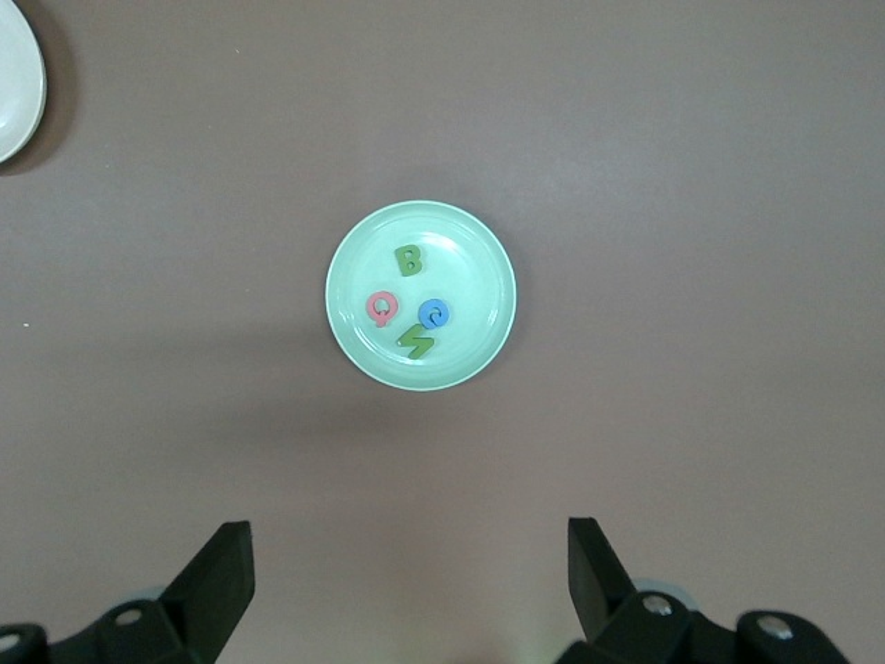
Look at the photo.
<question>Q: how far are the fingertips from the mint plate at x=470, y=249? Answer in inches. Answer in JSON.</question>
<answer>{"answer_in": 17.0}</answer>
